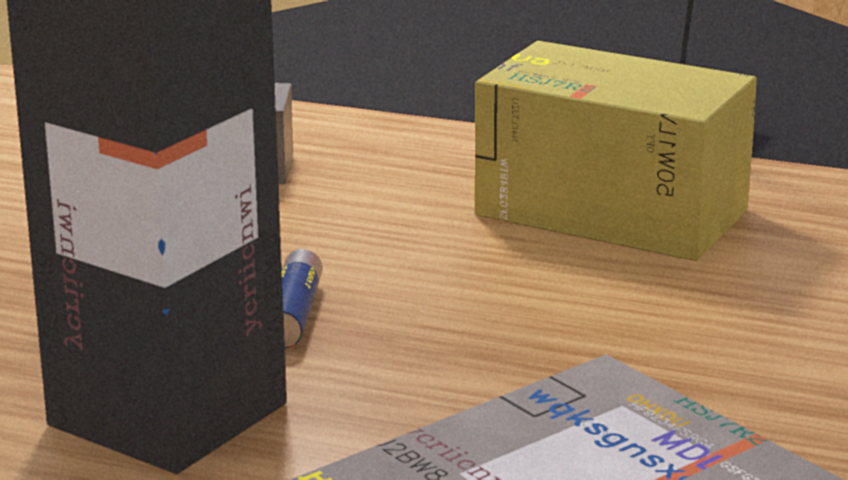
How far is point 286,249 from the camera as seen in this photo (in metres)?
0.97

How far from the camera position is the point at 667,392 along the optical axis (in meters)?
0.80

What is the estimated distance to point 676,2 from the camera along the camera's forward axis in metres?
1.33

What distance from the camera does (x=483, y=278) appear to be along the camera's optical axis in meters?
0.94

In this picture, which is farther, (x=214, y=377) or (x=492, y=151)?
(x=492, y=151)

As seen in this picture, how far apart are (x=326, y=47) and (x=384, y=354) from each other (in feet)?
1.35

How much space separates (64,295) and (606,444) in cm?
21.7

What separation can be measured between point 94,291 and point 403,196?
0.944 ft

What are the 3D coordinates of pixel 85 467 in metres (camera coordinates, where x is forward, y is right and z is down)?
(0.789, -0.132, 0.089)

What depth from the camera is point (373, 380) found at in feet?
2.80

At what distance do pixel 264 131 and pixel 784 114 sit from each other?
448mm

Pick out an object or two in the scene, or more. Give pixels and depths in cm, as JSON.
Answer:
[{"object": "box", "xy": [614, 148], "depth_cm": 95.7}]

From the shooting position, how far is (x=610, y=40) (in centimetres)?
125.8

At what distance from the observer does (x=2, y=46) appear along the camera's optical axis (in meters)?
3.80

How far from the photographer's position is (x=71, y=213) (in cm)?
76.5

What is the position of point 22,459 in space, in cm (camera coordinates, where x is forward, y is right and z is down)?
(79.5, -15.8, 8.6)

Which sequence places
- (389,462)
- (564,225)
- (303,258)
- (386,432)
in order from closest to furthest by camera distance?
(389,462)
(386,432)
(303,258)
(564,225)

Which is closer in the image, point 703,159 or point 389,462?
point 389,462
